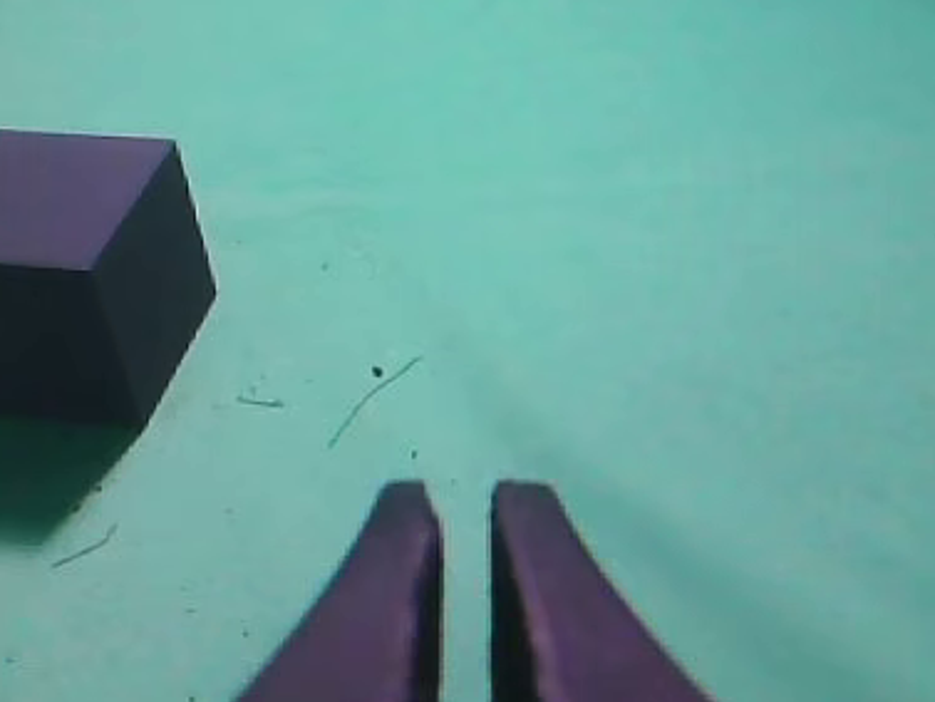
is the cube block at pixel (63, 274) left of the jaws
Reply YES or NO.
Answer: YES.
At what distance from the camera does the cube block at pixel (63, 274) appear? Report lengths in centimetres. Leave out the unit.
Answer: 29.0
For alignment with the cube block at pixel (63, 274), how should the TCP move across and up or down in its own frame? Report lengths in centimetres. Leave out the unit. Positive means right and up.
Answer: -9.0, -5.9
